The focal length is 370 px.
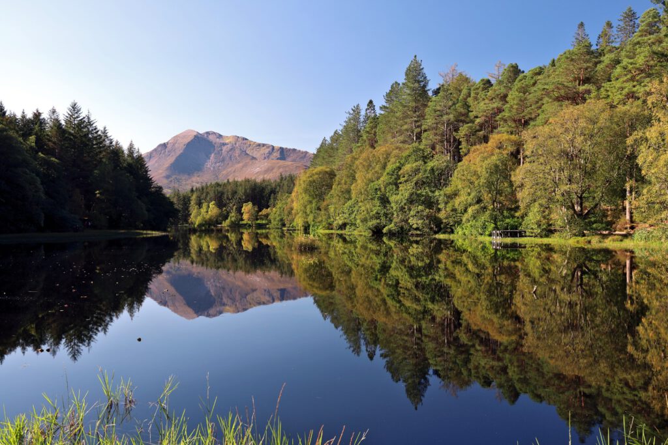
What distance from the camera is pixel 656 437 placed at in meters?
5.52

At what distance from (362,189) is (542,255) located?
125 feet

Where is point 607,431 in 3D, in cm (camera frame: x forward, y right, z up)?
(575, 420, -322)

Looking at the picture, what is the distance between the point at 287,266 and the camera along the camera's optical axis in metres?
27.4

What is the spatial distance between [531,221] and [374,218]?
77.5 ft

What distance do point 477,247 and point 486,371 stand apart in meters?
30.8

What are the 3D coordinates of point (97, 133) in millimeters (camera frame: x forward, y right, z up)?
(78562, -49579, 18601)

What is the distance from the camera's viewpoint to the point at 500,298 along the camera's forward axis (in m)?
14.5

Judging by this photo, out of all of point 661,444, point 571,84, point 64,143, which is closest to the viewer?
point 661,444

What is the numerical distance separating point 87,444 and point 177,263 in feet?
85.0

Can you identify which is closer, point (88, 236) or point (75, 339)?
point (75, 339)

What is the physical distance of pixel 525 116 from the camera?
194ft

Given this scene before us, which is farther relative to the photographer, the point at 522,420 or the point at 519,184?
the point at 519,184

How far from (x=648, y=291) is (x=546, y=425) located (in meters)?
12.8

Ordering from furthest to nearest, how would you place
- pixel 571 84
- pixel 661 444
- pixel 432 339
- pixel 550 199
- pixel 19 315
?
pixel 571 84 > pixel 550 199 > pixel 19 315 > pixel 432 339 > pixel 661 444

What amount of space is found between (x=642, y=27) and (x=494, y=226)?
106 feet

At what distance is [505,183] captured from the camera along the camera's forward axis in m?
50.0

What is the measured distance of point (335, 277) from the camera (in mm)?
20766

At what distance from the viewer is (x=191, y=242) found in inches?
2404

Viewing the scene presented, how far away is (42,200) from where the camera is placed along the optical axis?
160 ft

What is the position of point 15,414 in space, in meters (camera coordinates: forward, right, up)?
(6.26, -5.32, -3.20)

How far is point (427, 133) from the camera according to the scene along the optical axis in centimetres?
6931
